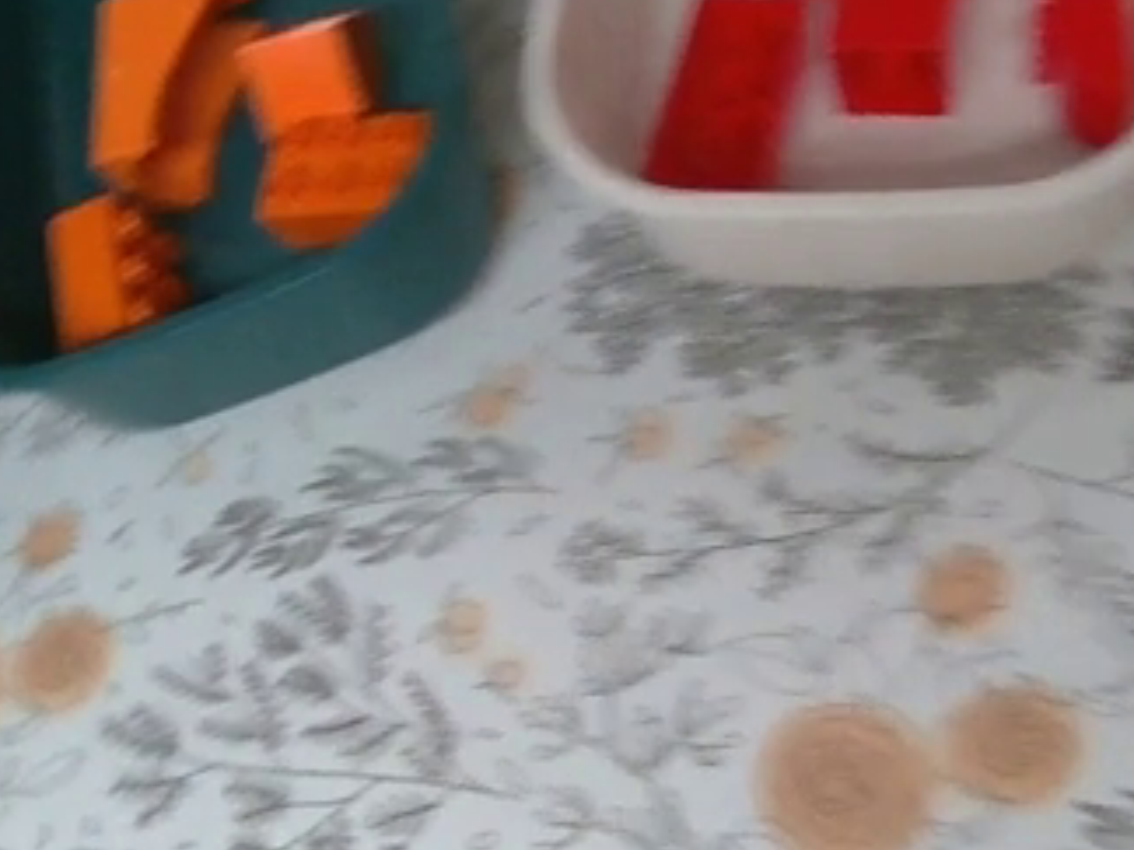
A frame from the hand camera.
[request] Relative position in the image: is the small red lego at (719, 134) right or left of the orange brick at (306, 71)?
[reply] Right.
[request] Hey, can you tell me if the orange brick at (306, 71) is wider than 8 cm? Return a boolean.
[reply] False
